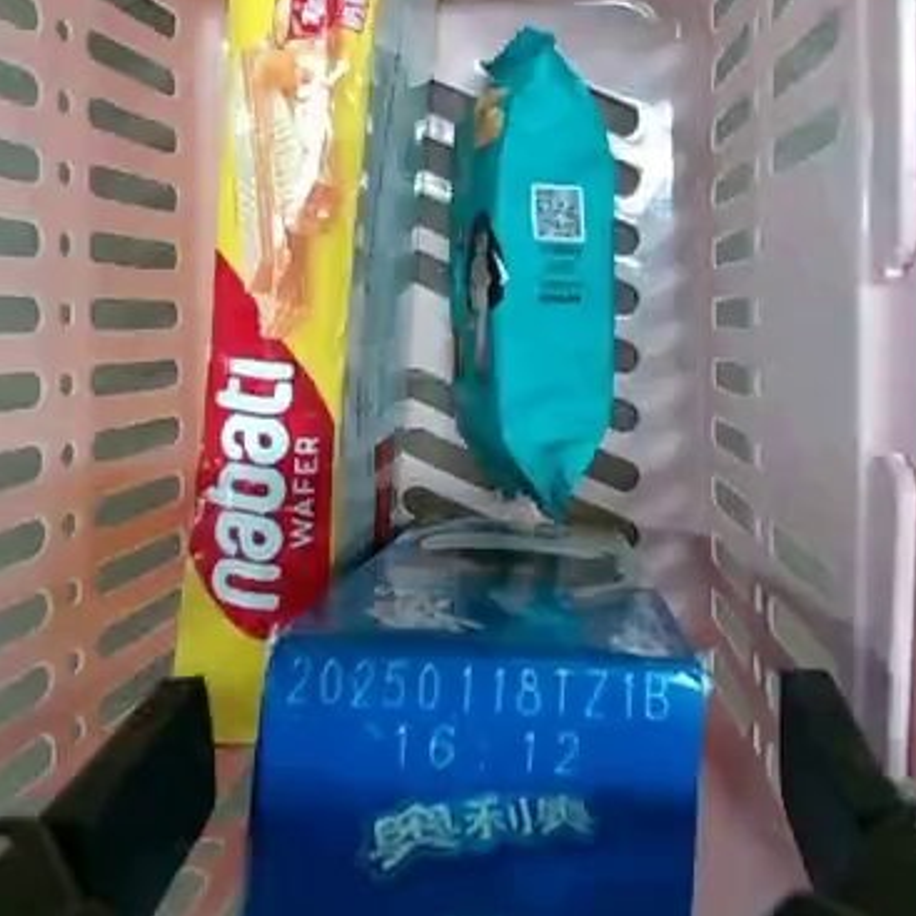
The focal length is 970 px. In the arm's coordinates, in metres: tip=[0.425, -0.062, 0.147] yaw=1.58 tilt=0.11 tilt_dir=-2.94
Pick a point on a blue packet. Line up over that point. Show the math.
Blue packet: at (480, 750)
Going straight down, the gripper lands at: (505, 679)
Offset right in the picture ≈ 0.000 m
Offset up in the picture ≈ 0.002 m
Picture right, in the arm's axes = (cos(yaw), sin(yaw)) = (cos(1.58), sin(1.58)) = (-0.009, 1.000)
Picture up, in the arm's axes = (-sin(yaw), cos(yaw)) = (-1.000, -0.009)
Move = offset right × picture right + offset up × picture up = 0.000 × (-0.009, 1.000) + 0.002 × (-1.000, -0.009) = (-0.002, 0.000) m
New position = tip + move = (0.425, -0.062) + (-0.002, 0.000) = (0.423, -0.062) m
Distance to move = √((-0.002)² + 0.000²) = 0.002 m
Lined up before moving (within 0.02 m)? 0.002 < 0.02, so yes
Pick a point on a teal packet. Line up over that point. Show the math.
Teal packet: at (535, 163)
Going straight down, the gripper lands at: (505, 679)
Offset right in the picture ≈ 0.002 m
Offset up in the picture ≈ 0.099 m
Picture right, in the arm's axes = (cos(yaw), sin(yaw)) = (cos(1.58), sin(1.58)) = (-0.009, 1.000)
Picture up, in the arm's axes = (-sin(yaw), cos(yaw)) = (-1.000, -0.009)
Move = offset right × picture right + offset up × picture up = 0.002 × (-0.009, 1.000) + 0.099 × (-1.000, -0.009) = (-0.099, 0.001) m
New position = tip + move = (0.425, -0.062) + (-0.099, 0.001) = (0.326, -0.061) m
Distance to move = √((-0.099)² + 0.001²) = 0.099 m
Lined up before moving (within 0.02 m)? 0.099 ≥ 0.02, so no
